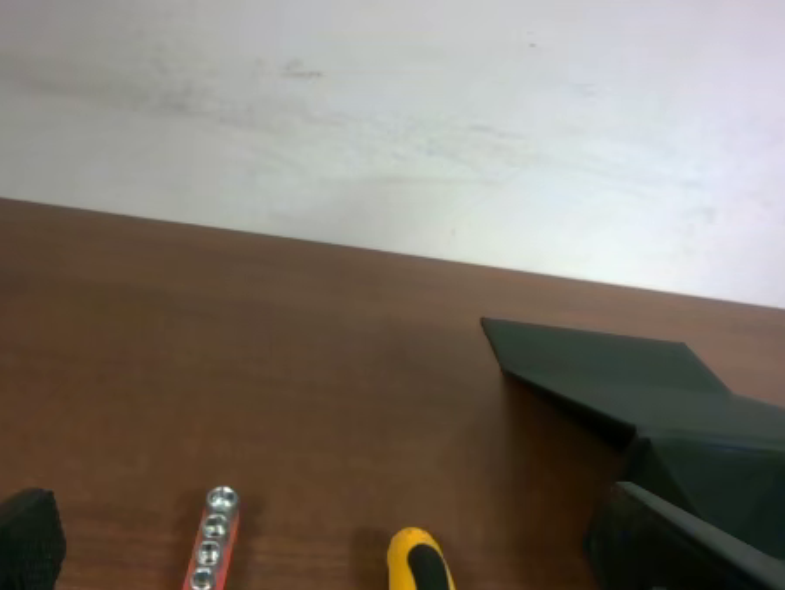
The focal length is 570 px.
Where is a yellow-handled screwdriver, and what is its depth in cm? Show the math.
Location: (423, 585)
Edge pixels: (390, 580), (451, 576)
Size in the image = √((451 - 390)² + (580 - 576)²) = 61 px
Actual size ≈ 2.7 cm
Distance from the camera = focal length × actual size / size in the image = 570 × 2.7 / 61 = 25.2 cm
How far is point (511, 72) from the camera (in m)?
0.546
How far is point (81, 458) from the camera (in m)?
0.314
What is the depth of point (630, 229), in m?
0.622
